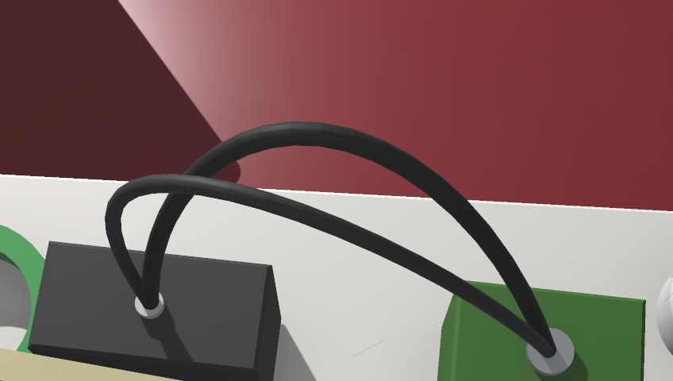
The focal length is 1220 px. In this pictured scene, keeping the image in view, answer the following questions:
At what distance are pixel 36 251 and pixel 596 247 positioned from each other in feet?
1.003

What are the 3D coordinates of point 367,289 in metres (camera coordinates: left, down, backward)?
(-0.017, 0.054, -0.668)

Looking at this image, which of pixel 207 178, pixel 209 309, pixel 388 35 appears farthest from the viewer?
pixel 388 35

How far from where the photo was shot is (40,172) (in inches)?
56.76

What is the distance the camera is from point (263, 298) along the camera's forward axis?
0.557 metres

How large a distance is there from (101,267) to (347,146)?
0.692 ft

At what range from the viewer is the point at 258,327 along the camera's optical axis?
0.552 m

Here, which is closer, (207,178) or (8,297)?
(207,178)

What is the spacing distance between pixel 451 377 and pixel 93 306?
0.166 meters

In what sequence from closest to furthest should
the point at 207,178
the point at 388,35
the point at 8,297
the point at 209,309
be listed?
1. the point at 207,178
2. the point at 209,309
3. the point at 8,297
4. the point at 388,35

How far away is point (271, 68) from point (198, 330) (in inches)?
37.83

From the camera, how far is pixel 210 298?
55.6cm

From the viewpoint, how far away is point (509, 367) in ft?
1.816

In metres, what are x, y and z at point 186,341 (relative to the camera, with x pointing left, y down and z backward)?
(0.068, 0.068, -0.550)

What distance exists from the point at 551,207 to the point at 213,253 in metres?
0.192

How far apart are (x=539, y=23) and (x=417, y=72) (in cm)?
16.7

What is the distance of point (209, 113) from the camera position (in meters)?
1.468

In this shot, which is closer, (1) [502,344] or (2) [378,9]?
(1) [502,344]

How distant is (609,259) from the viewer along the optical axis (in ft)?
2.211

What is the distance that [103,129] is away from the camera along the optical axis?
1461mm

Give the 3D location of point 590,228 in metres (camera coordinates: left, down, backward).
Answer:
(-0.142, 0.021, -0.680)

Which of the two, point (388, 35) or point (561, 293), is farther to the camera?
point (388, 35)

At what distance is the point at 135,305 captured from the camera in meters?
0.550
